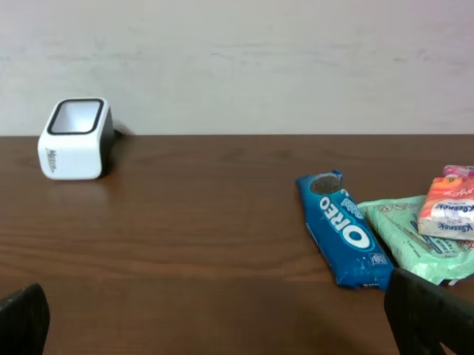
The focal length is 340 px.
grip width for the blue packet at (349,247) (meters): 0.052
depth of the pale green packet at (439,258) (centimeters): 29.3
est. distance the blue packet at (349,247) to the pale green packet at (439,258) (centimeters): 7.5
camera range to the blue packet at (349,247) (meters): 0.313
